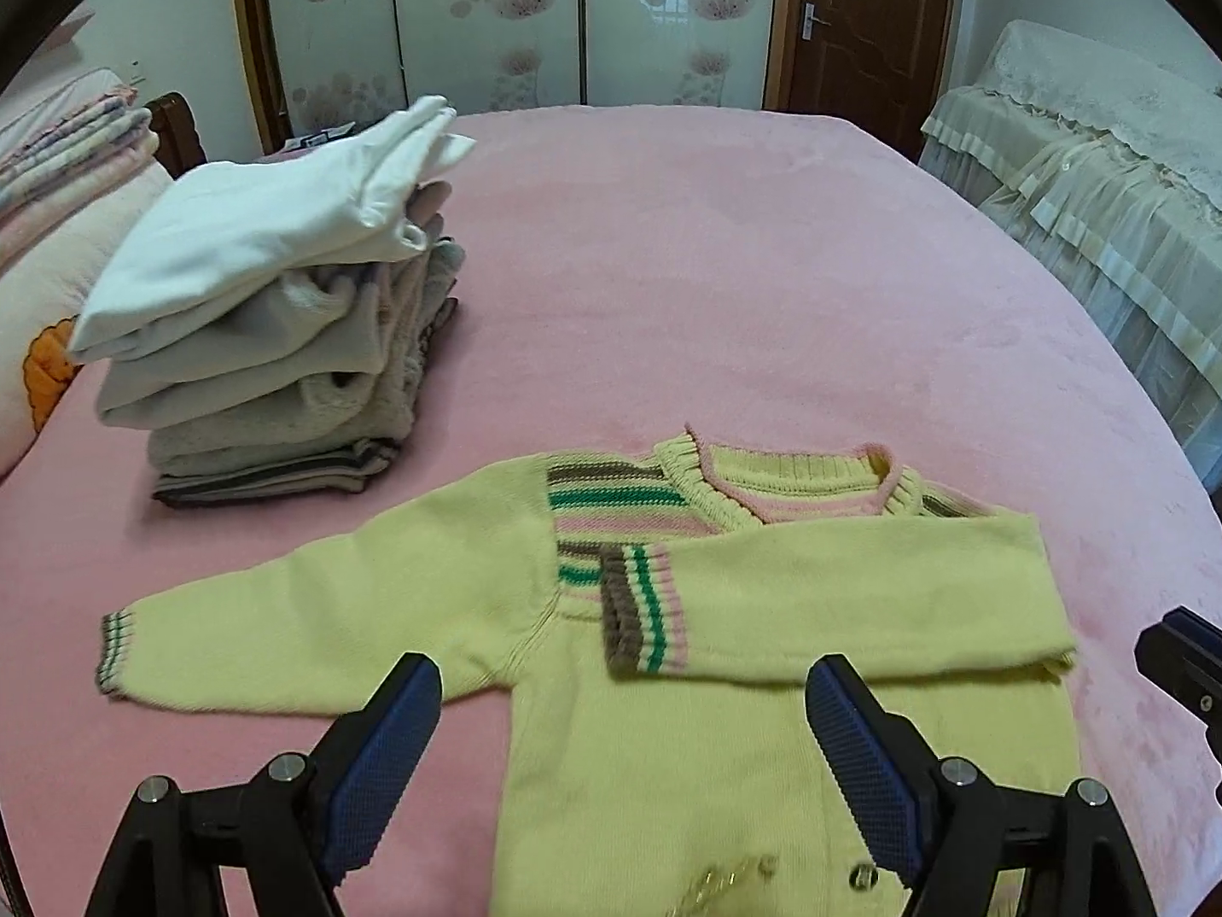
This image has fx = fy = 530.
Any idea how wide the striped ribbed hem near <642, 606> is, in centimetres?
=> 3.7 cm
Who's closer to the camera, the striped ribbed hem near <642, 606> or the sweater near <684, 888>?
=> the sweater
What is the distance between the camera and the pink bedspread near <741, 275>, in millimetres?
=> 452 mm
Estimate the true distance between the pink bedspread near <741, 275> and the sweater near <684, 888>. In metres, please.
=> 0.482 m
